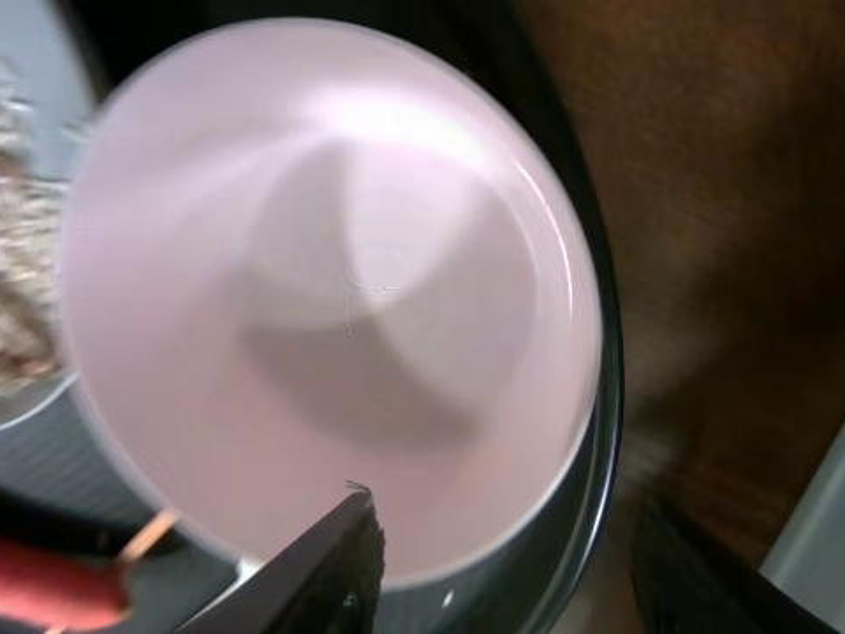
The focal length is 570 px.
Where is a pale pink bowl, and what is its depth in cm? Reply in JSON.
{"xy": [333, 326], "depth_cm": 16.8}
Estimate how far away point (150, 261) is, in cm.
13.6
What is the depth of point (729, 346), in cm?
16.6
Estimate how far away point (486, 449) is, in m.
0.15
